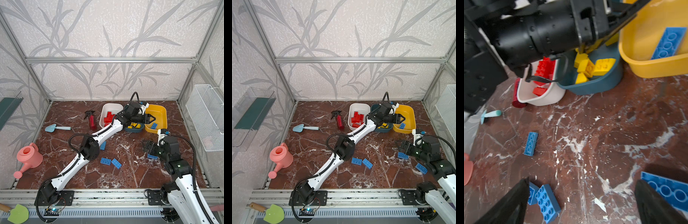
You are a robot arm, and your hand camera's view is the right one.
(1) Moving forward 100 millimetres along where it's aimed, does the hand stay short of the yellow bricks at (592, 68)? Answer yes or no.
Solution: yes
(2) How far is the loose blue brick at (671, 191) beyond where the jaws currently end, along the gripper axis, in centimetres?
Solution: about 4.5 centimetres
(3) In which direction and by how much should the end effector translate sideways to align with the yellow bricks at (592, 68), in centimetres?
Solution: 3.5 centimetres to the right
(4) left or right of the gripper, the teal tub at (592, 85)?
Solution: right
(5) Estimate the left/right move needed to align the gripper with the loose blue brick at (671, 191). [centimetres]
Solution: 12.7 centimetres to the right
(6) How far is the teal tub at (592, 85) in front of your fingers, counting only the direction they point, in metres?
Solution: about 0.193 metres
